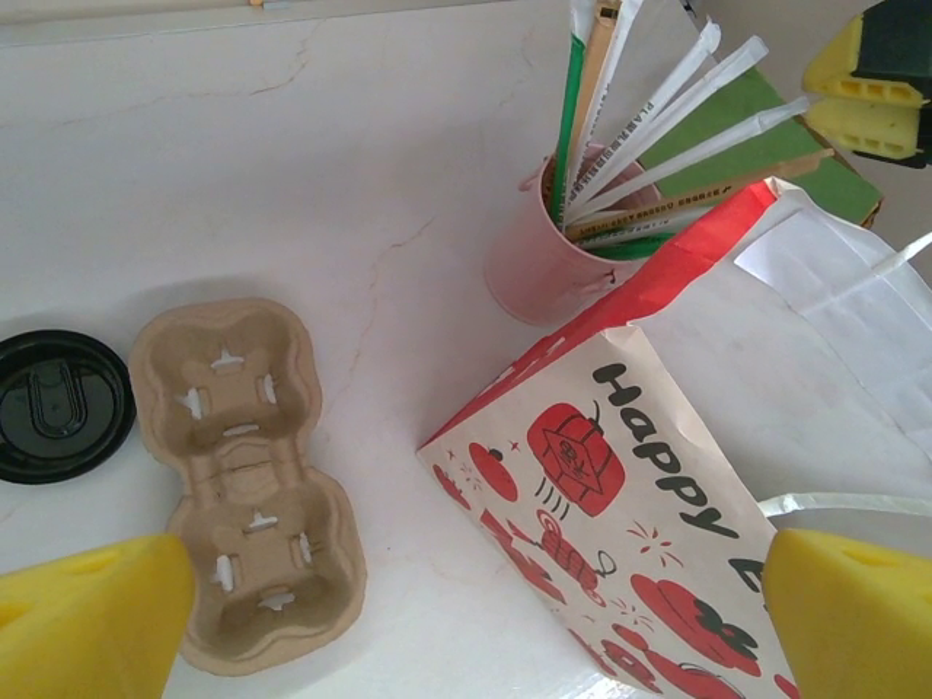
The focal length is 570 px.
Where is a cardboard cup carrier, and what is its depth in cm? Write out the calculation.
Pixel: (249, 481)
Edge pixels: (217, 301), (283, 662)
Apparent size = √((283 - 217)² + (662 - 301)²) = 367 px
True size ≈ 21.3 cm
Distance from the camera = focal length × true size / apparent size = 570 × 21.3 / 367 = 33.1 cm
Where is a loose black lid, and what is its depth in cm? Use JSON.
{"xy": [58, 405], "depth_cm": 34.4}
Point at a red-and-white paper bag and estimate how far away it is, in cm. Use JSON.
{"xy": [656, 481], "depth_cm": 19.4}
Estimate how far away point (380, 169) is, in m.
0.475
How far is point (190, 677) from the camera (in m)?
0.327
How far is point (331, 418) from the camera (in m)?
0.398
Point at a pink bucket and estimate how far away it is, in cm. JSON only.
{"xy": [539, 262], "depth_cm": 39.4}
